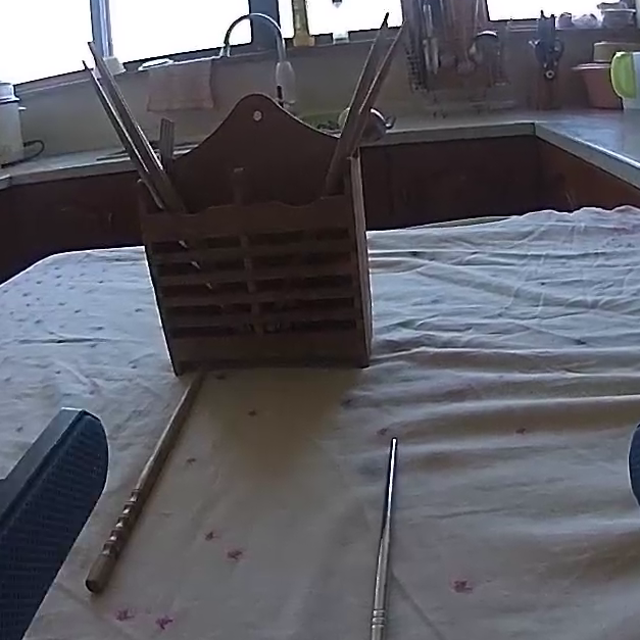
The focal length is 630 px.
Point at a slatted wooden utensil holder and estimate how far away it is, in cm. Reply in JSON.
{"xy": [262, 265], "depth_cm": 40.3}
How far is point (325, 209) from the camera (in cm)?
39.1
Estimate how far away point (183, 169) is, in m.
0.444
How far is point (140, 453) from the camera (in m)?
0.319
